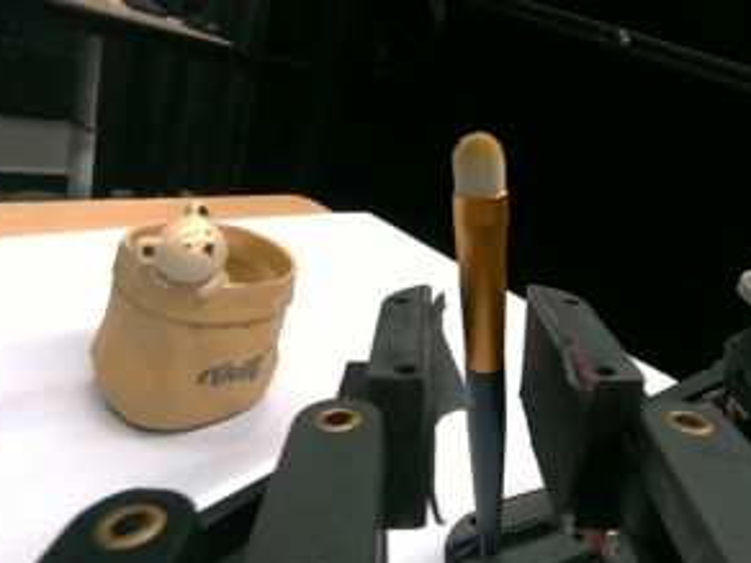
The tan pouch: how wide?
8 centimeters.
